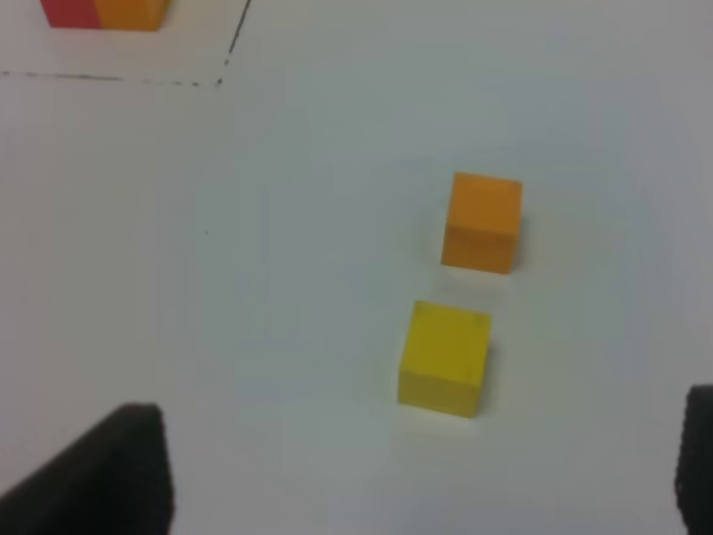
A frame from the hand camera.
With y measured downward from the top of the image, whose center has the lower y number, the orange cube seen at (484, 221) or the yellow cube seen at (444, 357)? the orange cube
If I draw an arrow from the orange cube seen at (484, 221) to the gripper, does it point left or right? left
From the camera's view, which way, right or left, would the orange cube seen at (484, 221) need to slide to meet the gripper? left
